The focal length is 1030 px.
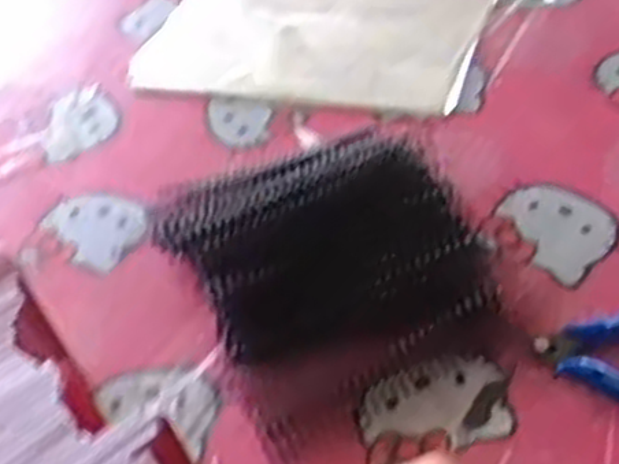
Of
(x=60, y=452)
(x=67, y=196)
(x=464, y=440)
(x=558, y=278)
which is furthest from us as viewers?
(x=67, y=196)

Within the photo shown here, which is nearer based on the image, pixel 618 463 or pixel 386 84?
pixel 618 463

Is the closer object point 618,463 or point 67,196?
point 618,463

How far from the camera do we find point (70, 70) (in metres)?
0.829

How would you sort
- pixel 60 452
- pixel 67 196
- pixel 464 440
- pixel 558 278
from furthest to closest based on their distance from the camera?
pixel 67 196
pixel 558 278
pixel 464 440
pixel 60 452

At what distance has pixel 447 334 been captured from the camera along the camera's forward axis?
1.898 ft

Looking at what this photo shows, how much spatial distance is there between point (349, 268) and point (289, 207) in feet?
0.180

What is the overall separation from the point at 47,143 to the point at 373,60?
0.818 feet

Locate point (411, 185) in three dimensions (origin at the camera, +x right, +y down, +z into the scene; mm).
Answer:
(61, -28, 612)

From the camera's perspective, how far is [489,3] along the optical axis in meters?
0.806

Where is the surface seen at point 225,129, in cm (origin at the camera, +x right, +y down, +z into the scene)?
(-6.1, -7.4, 74.7)

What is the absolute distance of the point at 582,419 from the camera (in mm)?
532

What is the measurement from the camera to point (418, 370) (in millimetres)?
563

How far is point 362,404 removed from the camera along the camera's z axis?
1.830 ft

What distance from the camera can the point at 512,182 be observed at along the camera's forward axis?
65.9 cm

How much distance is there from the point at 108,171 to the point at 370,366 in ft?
0.895

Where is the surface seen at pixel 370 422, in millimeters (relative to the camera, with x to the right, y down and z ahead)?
(33, 101, 552)

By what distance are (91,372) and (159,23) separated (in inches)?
12.83

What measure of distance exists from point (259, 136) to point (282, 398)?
23.1cm

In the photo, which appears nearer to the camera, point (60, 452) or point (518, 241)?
point (60, 452)

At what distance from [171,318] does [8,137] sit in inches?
9.71

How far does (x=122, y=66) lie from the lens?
0.814 meters

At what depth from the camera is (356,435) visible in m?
0.550
